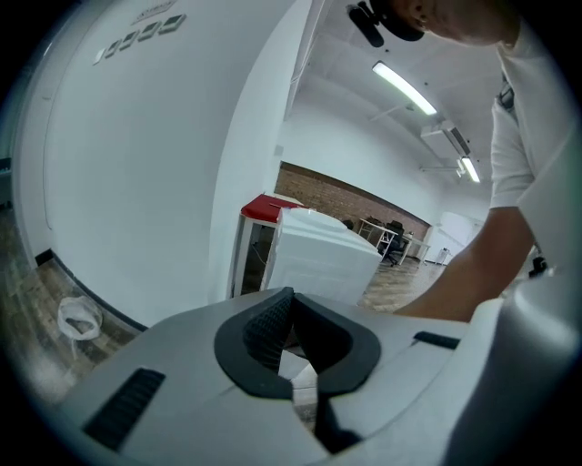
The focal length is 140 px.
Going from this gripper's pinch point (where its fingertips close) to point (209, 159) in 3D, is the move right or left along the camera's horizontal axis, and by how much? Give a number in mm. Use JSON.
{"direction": "left", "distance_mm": 204}

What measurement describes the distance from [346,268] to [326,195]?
8.910 ft

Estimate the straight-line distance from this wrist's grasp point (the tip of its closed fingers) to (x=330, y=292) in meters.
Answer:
0.268

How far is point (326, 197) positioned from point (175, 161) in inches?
111.62

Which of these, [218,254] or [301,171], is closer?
[218,254]

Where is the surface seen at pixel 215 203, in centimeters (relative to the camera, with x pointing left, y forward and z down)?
(19.8, 33.2, -6.5)

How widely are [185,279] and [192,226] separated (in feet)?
0.663

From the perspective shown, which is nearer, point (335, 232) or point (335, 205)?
point (335, 232)

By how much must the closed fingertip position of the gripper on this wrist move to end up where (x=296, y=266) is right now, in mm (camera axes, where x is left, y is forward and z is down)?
(-4, 187, 31)

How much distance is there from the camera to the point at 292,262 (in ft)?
0.961

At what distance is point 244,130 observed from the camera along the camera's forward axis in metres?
0.372

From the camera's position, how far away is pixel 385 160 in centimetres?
260.6

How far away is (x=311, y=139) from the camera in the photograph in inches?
92.86

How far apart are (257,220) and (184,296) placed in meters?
0.496

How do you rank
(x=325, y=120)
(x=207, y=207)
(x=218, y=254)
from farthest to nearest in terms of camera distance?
(x=325, y=120) → (x=218, y=254) → (x=207, y=207)

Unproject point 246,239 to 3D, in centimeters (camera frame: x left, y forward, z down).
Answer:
(26.7, 79.9, 6.9)

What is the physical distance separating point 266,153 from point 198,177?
1070mm

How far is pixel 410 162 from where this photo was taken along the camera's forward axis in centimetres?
266.3

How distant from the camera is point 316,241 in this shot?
0.286m

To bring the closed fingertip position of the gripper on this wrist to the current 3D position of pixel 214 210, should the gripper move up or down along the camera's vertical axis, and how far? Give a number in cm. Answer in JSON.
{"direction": "up", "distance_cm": 10.0}

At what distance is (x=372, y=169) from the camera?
2.652 m

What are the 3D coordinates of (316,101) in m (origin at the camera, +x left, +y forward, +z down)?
(-0.501, 2.120, -2.505)

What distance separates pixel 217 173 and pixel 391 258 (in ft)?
12.083

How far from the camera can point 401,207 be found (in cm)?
300.9

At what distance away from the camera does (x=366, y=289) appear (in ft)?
5.321

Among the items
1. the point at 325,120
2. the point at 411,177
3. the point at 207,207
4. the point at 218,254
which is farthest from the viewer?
the point at 411,177

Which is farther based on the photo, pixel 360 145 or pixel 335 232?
pixel 360 145
